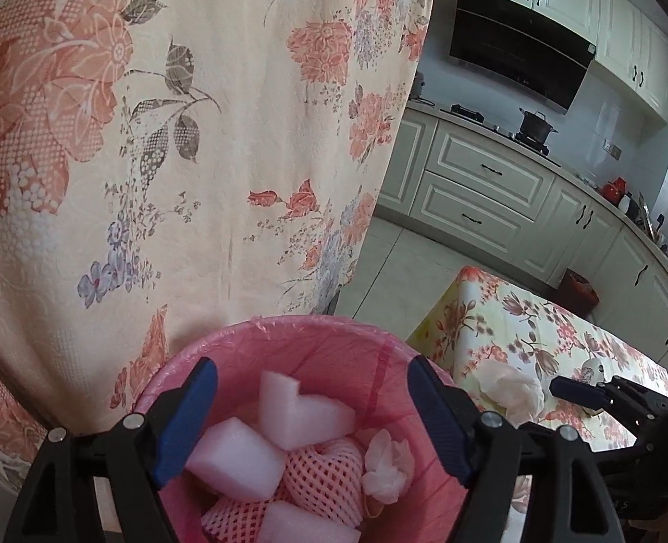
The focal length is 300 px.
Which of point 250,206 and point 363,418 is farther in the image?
point 363,418

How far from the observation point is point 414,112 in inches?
56.32

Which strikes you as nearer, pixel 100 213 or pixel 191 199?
pixel 100 213

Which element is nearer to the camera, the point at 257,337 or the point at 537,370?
the point at 257,337

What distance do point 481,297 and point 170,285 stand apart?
0.428 meters

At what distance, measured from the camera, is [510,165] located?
1348 millimetres

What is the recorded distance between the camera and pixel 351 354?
247 mm

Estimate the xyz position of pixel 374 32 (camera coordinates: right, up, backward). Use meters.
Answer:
(0.060, 0.315, -0.294)

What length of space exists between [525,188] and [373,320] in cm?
114.9

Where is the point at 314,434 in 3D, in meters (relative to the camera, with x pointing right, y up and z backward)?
(-0.016, -0.149, -0.243)

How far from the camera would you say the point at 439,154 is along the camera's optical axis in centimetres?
150.3

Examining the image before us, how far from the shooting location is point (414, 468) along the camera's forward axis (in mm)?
213

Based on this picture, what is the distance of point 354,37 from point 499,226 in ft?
5.273

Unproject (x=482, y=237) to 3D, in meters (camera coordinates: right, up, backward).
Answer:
(0.902, 0.212, -1.629)

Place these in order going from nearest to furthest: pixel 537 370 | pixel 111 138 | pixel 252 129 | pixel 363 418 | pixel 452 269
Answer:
pixel 111 138 → pixel 252 129 → pixel 363 418 → pixel 537 370 → pixel 452 269

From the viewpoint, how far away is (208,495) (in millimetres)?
217

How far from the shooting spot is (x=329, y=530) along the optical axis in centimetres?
15.9

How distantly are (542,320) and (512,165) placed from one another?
129.6cm

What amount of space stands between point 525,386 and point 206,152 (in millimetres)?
372

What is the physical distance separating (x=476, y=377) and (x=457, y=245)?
1569mm

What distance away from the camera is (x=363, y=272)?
143.4cm

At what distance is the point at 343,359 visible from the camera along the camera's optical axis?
0.253 m

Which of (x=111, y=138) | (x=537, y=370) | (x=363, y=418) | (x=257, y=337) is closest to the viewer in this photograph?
(x=111, y=138)
